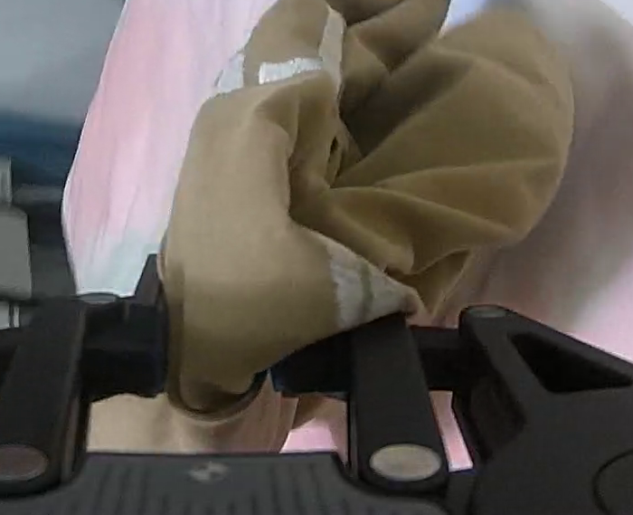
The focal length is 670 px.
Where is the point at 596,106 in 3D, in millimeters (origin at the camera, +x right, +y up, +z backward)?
(112, 54, -245)

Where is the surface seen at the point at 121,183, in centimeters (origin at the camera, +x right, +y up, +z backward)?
(-21.2, 7.9, -71.5)

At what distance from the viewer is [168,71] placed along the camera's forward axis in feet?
2.051

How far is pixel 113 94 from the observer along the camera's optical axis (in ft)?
2.432

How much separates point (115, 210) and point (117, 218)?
14 millimetres

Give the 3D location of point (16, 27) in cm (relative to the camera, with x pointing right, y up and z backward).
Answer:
(-87.7, 65.8, -175.7)

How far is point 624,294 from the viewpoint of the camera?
23.7cm

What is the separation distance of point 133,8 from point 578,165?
0.609 m

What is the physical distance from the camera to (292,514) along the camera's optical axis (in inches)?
2.29

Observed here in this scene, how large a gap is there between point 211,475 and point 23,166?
2243 millimetres

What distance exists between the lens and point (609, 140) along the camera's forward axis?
0.241 m

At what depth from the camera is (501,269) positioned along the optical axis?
0.947 ft

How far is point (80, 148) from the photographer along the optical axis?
2.719ft

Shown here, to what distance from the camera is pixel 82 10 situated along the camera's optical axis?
5.842 ft

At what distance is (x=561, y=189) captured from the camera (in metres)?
0.262
